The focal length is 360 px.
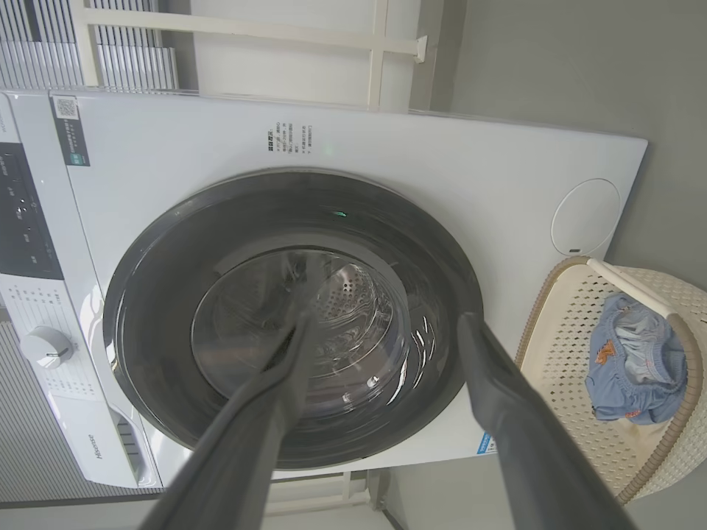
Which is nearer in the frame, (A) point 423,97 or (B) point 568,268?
(B) point 568,268

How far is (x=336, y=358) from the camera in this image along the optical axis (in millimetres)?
562

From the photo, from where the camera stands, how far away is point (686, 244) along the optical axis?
399 millimetres

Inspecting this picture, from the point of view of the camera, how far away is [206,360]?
49.8 cm

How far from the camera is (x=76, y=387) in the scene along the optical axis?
1.539 feet

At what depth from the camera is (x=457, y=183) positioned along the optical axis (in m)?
0.416

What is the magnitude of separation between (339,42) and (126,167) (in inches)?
33.77

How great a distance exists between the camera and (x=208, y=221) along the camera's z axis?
37.3 cm

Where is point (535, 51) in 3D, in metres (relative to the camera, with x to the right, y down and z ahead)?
(0.351, -0.415, 0.682)

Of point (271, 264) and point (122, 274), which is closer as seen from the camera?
point (122, 274)

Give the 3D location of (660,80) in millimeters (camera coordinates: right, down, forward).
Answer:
(385, -233, 426)

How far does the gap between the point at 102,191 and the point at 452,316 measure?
0.405 metres

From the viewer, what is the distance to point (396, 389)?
0.523 m

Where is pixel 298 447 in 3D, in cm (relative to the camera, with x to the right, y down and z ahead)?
(-8.2, 27.4, 54.9)

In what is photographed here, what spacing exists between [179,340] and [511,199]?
0.445 m

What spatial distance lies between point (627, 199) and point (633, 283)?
0.208 m

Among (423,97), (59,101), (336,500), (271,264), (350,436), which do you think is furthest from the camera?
(336,500)

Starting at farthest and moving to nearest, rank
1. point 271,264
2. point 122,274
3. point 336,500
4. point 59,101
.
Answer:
point 336,500 → point 271,264 → point 122,274 → point 59,101

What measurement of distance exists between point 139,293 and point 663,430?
583mm

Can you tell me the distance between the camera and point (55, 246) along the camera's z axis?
39.0 centimetres

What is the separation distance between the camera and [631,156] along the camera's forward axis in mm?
429

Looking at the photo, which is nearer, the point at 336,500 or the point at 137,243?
the point at 137,243

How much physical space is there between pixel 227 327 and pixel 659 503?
60.1cm
